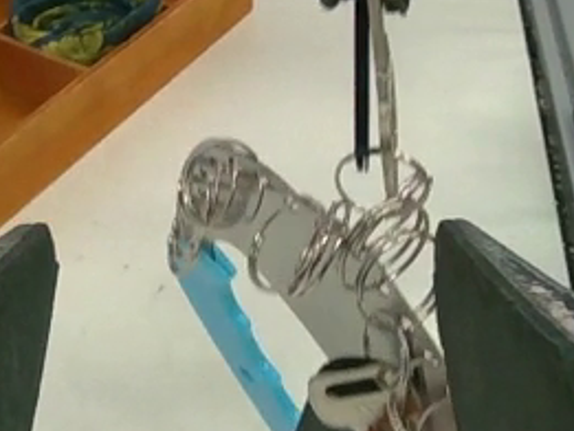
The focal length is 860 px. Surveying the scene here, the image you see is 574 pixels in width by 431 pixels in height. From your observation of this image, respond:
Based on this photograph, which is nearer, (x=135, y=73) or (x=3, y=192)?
(x=3, y=192)

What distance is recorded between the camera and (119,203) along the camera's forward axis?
0.490 metres

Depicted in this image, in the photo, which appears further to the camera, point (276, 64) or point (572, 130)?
point (276, 64)

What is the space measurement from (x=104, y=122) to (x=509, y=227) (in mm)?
247

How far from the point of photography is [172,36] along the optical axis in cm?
55.8

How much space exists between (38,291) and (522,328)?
0.237 ft

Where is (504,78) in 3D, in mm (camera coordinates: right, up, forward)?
(146, 93, 576)

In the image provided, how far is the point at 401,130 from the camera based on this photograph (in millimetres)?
534

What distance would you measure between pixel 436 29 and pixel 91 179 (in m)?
0.278

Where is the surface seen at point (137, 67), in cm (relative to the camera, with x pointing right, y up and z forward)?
(-9.5, 9.4, 53.5)

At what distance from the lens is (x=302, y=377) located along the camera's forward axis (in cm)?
40.2

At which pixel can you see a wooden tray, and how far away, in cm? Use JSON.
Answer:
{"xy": [45, 139], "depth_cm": 48.1}

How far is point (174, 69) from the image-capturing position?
572mm

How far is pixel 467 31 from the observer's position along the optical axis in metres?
0.618

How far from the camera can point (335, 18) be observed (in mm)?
632

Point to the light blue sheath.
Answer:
(240,361)

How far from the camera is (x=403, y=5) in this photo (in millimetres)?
134

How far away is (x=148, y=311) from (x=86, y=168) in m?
0.120

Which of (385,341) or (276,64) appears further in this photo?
(276,64)
